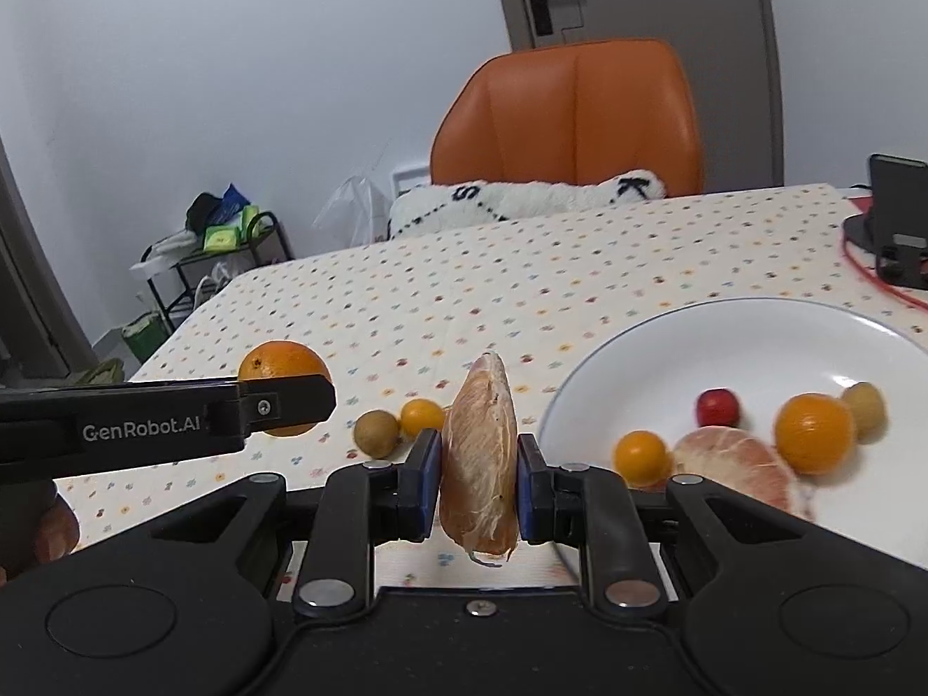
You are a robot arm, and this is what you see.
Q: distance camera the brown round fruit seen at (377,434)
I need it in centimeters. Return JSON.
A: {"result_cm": 27.5}
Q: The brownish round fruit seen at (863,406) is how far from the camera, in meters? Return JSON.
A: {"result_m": 0.193}
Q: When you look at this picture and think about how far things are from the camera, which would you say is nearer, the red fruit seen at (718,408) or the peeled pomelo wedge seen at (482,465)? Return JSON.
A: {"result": "peeled pomelo wedge"}
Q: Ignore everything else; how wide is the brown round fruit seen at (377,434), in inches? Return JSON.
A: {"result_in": 1.1}
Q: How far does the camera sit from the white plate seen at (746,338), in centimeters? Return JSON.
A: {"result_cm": 25.8}
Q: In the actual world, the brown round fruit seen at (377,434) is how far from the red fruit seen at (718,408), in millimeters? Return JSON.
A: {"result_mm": 176}
